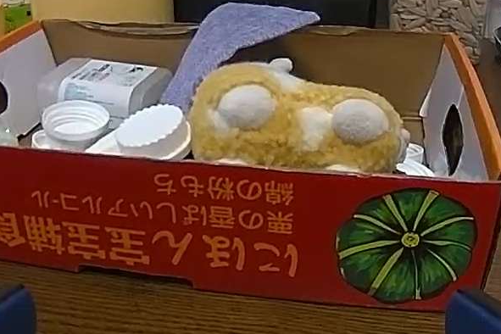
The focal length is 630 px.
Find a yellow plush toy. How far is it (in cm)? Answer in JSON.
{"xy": [293, 126], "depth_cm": 28.2}
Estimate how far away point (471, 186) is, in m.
0.239
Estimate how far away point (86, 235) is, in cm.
28.7
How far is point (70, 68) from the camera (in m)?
0.457
